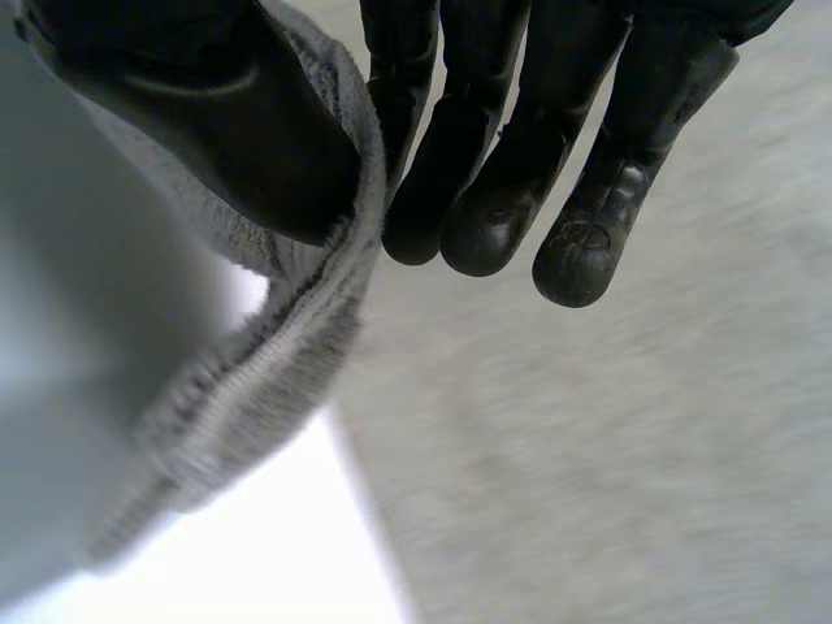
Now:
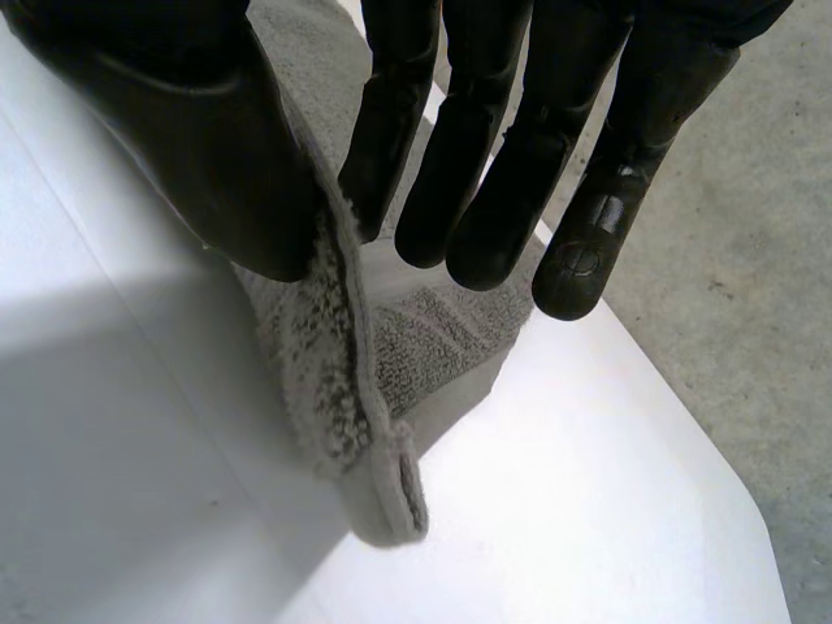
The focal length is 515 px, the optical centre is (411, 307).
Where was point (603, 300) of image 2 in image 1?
[364, 481]
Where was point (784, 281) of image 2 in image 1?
[514, 505]
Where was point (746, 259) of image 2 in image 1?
[489, 476]
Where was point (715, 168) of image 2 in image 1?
[480, 388]
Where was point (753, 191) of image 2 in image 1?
[504, 418]
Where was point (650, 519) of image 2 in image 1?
out of view
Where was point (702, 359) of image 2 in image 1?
[437, 560]
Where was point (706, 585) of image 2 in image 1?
out of view
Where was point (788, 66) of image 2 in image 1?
[545, 324]
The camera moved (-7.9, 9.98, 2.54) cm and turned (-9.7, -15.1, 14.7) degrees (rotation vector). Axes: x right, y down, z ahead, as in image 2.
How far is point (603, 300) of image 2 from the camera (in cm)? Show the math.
In image 1: (364, 481)
Lens distortion: small
With the camera's turn undone = (364, 481) rotated by (9.7, 15.1, -14.7) degrees = (533, 380)
Shift in y = 380 − 300 = 80 px
Pixels from centre = 380 − 307 = 73 px
Depth = (focal length × move down − pixels from centre × move ahead) / shift = (515 × 9.98 − 73 × 2.54) / 80 = (5139.7 − 185.42) / 80 = 4954.28 / 80 = 61.9 cm
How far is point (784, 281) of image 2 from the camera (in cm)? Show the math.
In image 1: (514, 505)
Lens distortion: small
With the camera's turn undone = (514, 505) rotated by (9.7, 15.1, -14.7) degrees = (697, 374)
Shift in y = 374 − 281 = 93 px
Pixels from centre = 374 − 307 = 67 px
Depth = (focal length × move down − pixels from centre × move ahead) / shift = (515 × 9.98 − 67 × 2.54) / 93 = (5139.7 − 170.18) / 93 = 4969.52 / 93 = 53.4 cm
